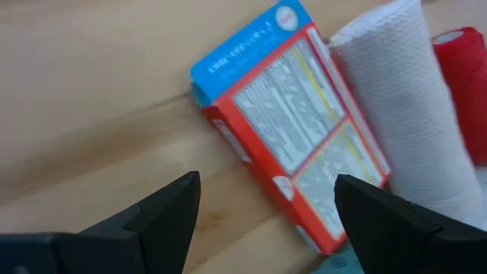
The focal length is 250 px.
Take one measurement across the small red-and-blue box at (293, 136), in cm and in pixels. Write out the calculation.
True size ≈ 7.6 cm
Endpoints: (249, 169), (350, 95)
Size in the image = √((350 − 249)² + (169 − 95)²) = 125 px
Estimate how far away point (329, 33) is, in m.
0.169
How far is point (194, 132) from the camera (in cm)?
13.0
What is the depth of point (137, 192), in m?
0.118
